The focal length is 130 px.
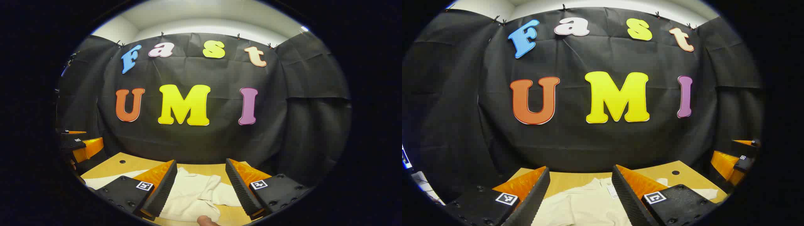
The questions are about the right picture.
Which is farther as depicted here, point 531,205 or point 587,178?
point 587,178

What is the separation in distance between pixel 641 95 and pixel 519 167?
2.978 ft

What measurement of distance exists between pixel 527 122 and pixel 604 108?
43.0cm

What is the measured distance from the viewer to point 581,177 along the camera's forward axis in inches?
23.37

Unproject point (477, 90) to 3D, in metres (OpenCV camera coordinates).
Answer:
(-0.790, -0.180, 0.488)

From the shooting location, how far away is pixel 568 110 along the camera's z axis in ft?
2.013

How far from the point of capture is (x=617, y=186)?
11.4cm

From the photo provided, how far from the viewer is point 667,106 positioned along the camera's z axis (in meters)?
0.689

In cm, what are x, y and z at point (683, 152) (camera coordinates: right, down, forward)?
(59.7, 30.5, 73.2)

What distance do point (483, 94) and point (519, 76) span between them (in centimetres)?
28.8

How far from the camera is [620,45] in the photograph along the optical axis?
651 millimetres

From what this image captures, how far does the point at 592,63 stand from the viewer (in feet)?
2.041

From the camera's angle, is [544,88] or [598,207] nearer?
[598,207]

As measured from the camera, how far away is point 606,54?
63.5 centimetres

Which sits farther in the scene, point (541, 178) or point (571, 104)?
point (571, 104)

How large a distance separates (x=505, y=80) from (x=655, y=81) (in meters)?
0.895

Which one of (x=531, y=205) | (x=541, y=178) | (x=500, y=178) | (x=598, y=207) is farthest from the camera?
(x=500, y=178)

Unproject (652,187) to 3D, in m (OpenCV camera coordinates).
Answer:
(0.047, 0.073, 0.086)

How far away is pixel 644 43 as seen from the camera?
2.233 ft

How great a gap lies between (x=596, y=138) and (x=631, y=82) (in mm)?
386

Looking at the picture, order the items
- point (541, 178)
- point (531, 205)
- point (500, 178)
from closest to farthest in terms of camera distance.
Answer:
point (531, 205) → point (541, 178) → point (500, 178)

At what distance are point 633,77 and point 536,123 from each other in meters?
0.594

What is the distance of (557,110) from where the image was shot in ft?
1.994
